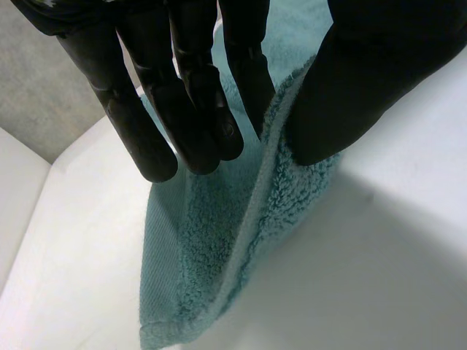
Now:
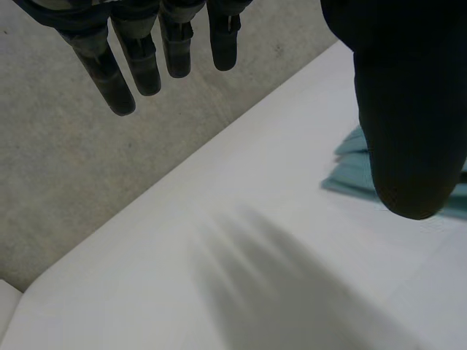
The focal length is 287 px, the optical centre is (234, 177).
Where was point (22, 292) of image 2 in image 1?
[50, 164]
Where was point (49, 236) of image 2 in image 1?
[69, 111]
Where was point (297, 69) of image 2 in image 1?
out of view
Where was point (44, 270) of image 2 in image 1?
[67, 145]
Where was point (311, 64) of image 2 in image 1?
out of view
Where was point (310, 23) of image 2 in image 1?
out of view
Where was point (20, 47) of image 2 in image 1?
out of view
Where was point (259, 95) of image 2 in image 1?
out of view
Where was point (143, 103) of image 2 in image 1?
out of view
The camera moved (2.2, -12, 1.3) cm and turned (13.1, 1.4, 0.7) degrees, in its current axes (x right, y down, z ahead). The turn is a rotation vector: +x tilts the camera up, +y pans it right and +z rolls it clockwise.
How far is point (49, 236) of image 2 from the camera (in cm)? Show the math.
In image 1: (69, 111)
Lens distortion: small
Without the rotation = (69, 111) rotated by (-13.1, -1.4, -0.7) degrees = (63, 179)
Disparity in y = 179 - 236 = -57 px
Pixels from centre = 179 - 177 = 2 px
Depth = (focal length · move down - pixels from centre · move ahead) / disparity = (287 · (-12) - 2 · 1.3) / (-57) = (-3444 - 2.6) / (-57) = -3446.6 / (-57) = 60.5 cm
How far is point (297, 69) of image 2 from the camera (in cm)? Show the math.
In image 1: out of view, so can't triangulate
Depth ≈ 73.0 cm
